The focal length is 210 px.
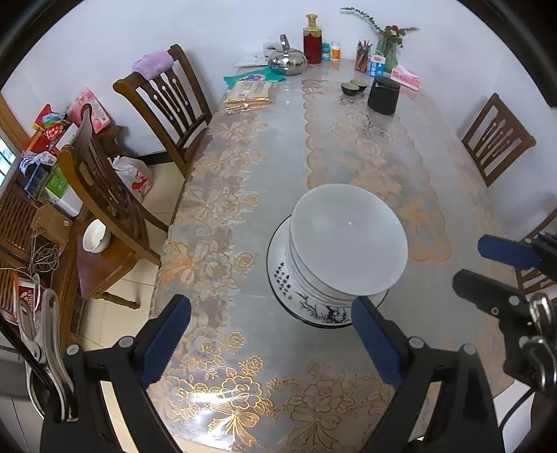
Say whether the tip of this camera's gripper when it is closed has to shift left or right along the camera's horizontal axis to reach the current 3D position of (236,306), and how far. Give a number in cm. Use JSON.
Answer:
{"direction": "left", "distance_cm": 5.0}

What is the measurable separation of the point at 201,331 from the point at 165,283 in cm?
10.6

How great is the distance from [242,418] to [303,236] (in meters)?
0.280

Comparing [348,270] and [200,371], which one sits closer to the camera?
[348,270]

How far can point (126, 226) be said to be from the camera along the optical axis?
2.319 feet

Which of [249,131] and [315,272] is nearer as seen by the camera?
[315,272]

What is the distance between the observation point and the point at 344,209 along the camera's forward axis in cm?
21.9

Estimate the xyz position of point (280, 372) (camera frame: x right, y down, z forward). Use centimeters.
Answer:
(1.6, 19.1, 26.0)

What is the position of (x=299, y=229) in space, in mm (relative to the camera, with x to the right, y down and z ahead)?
(27, -7, 192)

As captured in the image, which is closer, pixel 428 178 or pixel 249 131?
pixel 428 178

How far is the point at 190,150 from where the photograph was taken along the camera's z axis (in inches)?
37.57

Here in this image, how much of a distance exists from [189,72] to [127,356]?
113.8cm

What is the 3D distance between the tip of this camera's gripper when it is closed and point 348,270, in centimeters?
8.6

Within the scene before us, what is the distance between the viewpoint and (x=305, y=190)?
388 millimetres

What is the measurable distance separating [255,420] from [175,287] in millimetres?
251

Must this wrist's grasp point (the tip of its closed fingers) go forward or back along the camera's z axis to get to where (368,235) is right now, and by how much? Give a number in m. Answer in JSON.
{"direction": "forward", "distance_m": 0.079}

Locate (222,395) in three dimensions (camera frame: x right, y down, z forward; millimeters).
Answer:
(-69, 234, 248)

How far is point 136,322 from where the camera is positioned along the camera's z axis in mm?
1023

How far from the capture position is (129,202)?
783 millimetres

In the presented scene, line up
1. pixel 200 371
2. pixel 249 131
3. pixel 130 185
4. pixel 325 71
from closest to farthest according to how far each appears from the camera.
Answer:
pixel 200 371 → pixel 249 131 → pixel 325 71 → pixel 130 185

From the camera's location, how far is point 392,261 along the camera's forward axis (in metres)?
0.183

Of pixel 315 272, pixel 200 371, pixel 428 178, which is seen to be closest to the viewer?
pixel 315 272

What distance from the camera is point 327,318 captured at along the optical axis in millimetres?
252

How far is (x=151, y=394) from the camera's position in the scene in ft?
0.807

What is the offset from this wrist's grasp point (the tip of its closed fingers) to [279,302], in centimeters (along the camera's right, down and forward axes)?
(1.4, 5.3, 14.9)

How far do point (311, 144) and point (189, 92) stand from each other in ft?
2.747

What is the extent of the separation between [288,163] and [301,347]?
343 millimetres
